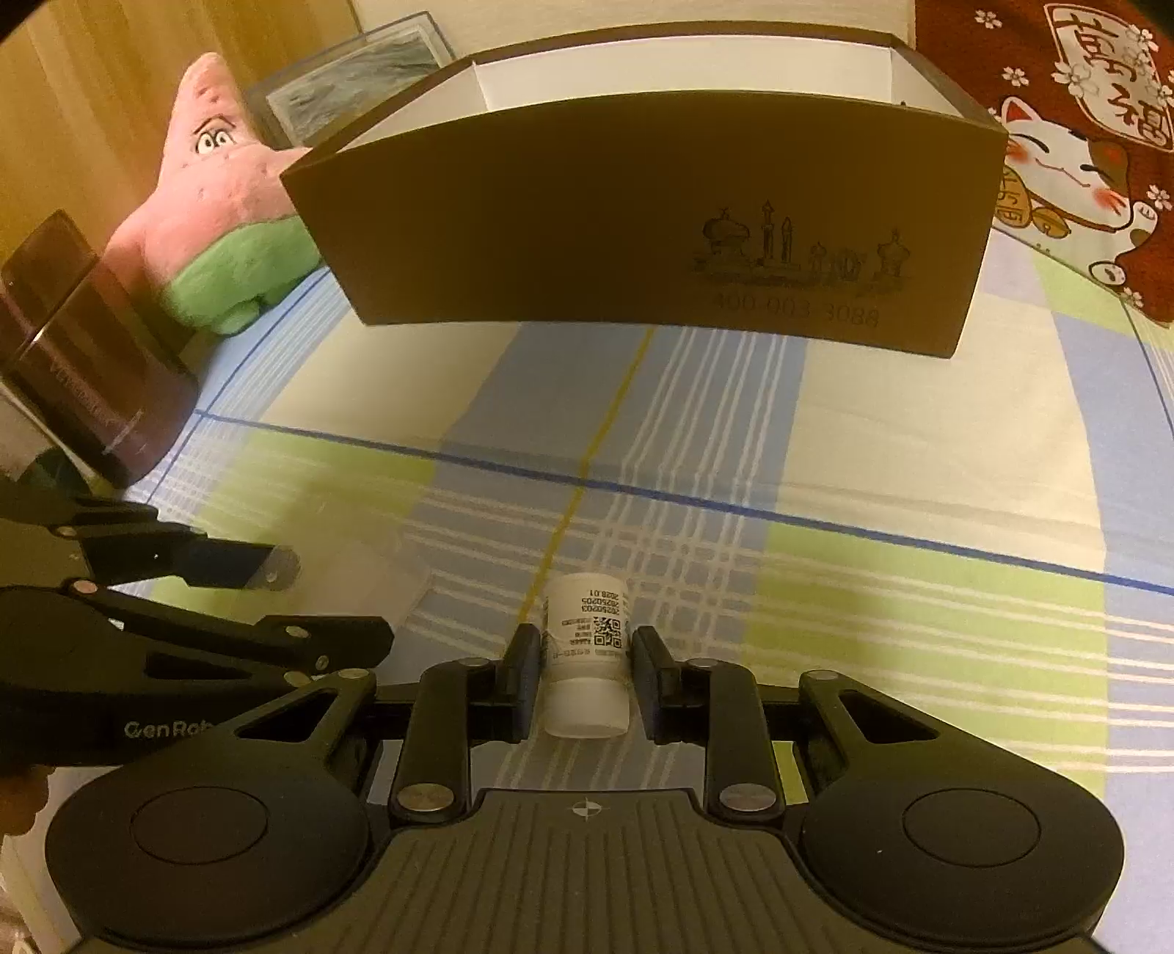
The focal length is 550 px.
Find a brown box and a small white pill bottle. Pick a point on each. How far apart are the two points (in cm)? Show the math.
Brown box: pixel (756, 177), depth ≈ 17.6 cm
Small white pill bottle: pixel (585, 614), depth ≈ 13.7 cm
Offset across the image ≈ 16.7 cm
Depth offset = 17.6 - 13.7 = 3.9 cm
Distance = √(offset across the image² + depth offset²) = √(16.7² + 3.9²) = 17.1 cm
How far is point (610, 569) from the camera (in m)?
0.198
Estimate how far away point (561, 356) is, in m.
0.264
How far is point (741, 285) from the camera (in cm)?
22.6
